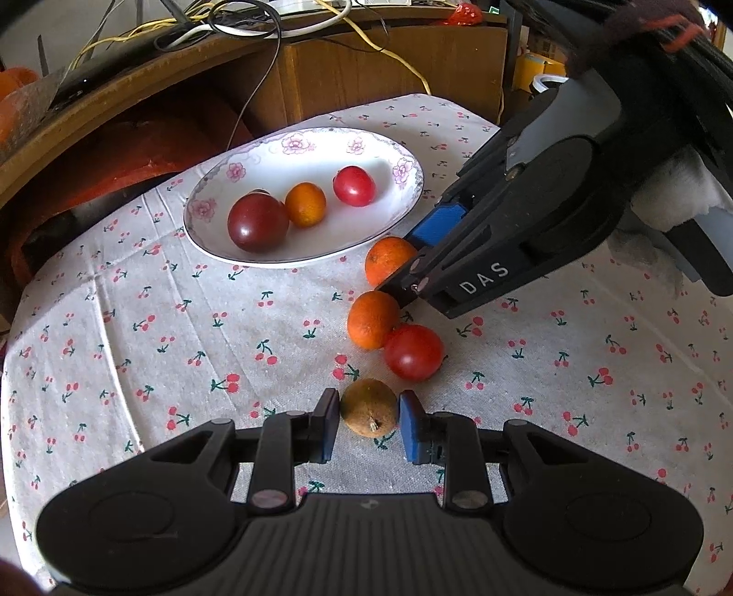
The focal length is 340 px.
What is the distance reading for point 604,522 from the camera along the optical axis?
0.043 meters

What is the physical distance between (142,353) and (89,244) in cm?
17.8

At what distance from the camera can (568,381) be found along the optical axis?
0.561 feet

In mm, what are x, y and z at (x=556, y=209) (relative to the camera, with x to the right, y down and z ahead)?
(50, -29, 77)

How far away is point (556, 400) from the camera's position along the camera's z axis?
0.165 m

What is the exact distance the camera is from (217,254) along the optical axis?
0.635 feet

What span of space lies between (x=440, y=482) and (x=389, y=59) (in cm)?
45.7

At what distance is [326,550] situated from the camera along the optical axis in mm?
45

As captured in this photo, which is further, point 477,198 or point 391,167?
point 391,167

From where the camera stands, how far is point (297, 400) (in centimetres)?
17.2

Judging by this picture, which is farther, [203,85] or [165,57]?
[203,85]

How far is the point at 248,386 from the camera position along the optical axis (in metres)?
0.177

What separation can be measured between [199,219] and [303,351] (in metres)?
0.136

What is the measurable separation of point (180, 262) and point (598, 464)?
27.8 centimetres

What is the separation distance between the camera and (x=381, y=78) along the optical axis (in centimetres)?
36.3

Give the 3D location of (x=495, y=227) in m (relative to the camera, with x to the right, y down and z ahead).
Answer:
(0.042, -0.030, 0.104)

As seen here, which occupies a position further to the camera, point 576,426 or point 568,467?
point 576,426

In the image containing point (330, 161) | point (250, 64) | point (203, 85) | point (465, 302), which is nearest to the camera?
point (465, 302)

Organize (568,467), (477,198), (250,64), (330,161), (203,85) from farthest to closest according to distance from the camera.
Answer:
(203,85), (250,64), (330,161), (477,198), (568,467)

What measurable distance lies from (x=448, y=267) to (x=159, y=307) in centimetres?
19.8

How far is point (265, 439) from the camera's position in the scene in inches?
3.44

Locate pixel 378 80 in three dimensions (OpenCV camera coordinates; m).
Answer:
(0.013, -0.306, 0.364)

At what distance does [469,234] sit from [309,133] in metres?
0.238
